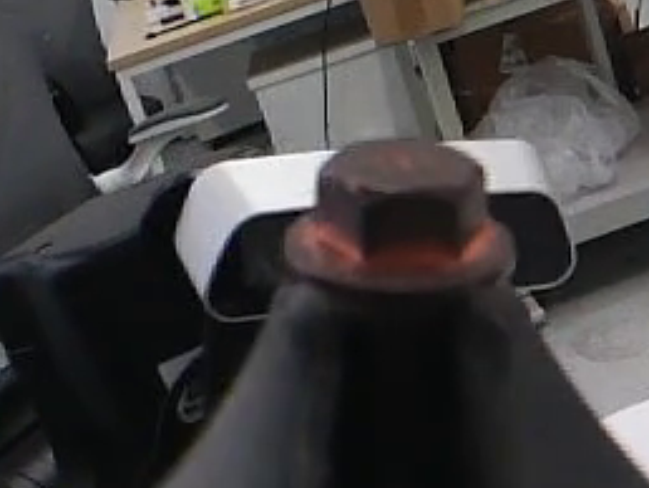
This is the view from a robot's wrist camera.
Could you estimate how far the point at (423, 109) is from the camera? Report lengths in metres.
Approx. 2.45 meters.
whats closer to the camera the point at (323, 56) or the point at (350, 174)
The point at (350, 174).
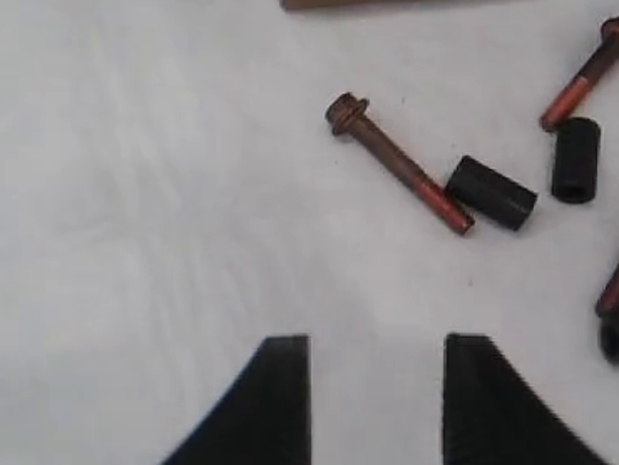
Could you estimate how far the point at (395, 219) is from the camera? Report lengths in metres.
Approx. 0.32 meters.
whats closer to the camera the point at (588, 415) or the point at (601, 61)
The point at (588, 415).
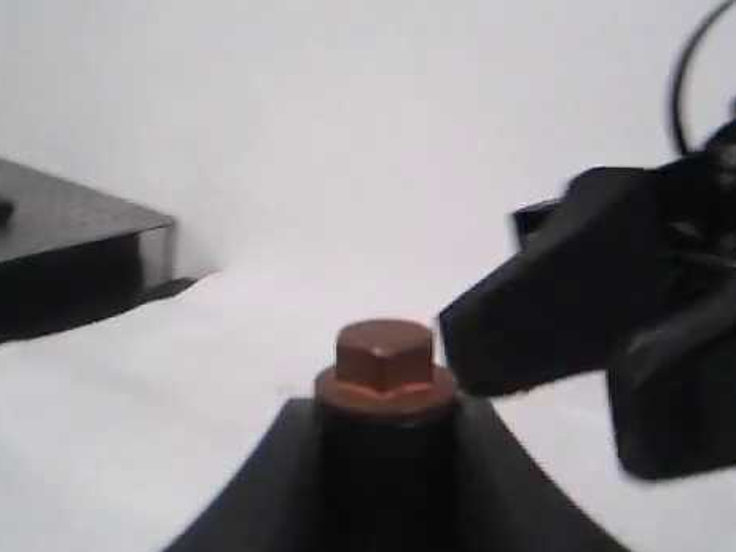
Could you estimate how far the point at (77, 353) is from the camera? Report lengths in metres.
Approx. 0.69 meters.
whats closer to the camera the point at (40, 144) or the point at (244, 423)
The point at (244, 423).
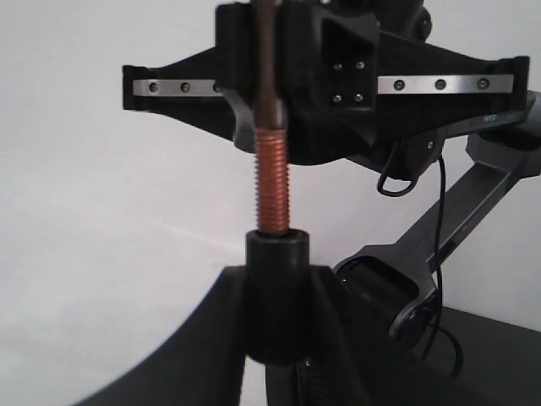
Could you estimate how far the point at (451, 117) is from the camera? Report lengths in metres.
Approx. 0.15 meters.
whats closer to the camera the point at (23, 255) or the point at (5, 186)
The point at (23, 255).
